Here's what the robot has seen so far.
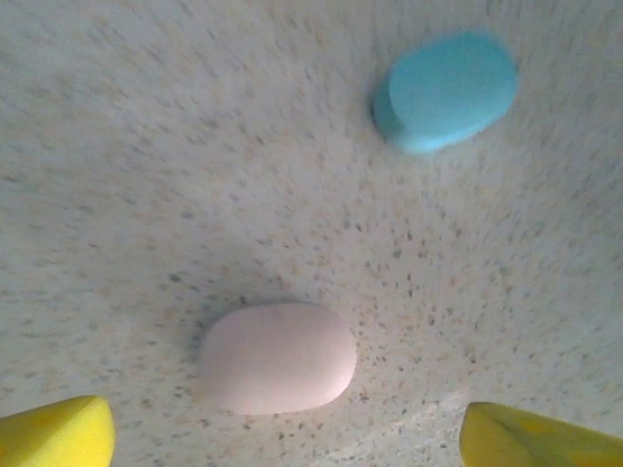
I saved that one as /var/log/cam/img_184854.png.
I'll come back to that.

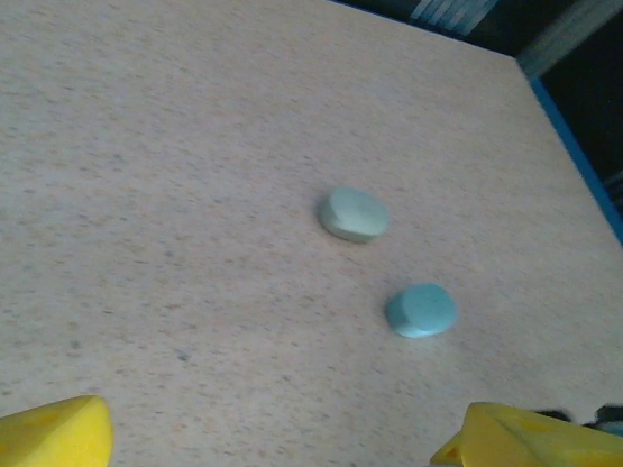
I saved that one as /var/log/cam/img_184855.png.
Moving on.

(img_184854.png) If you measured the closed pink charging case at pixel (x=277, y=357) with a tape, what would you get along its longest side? 6.1 cm
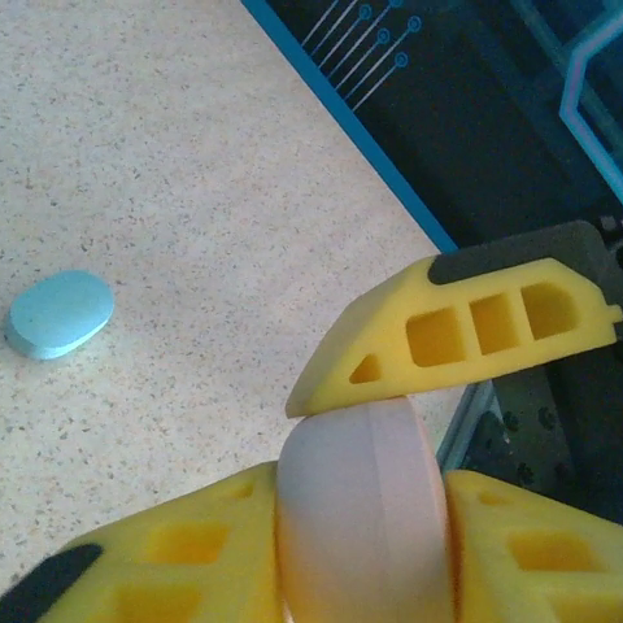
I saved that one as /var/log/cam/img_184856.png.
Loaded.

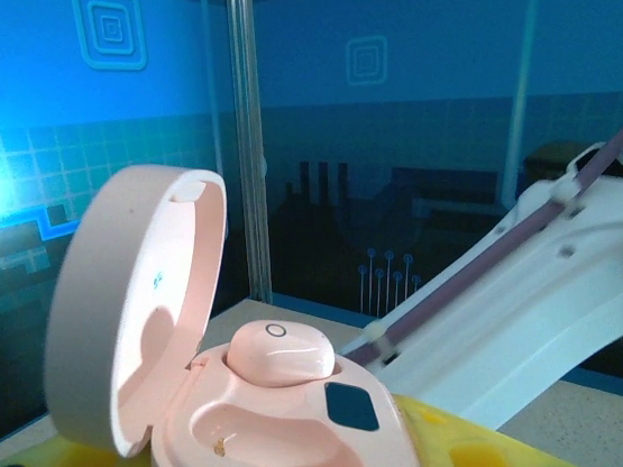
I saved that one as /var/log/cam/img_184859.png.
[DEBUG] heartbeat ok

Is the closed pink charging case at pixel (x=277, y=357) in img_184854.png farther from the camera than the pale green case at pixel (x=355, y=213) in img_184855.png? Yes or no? no
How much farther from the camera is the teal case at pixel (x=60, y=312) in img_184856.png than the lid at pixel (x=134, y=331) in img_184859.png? 21.4 cm
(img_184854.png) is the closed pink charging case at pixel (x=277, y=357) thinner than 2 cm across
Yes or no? no
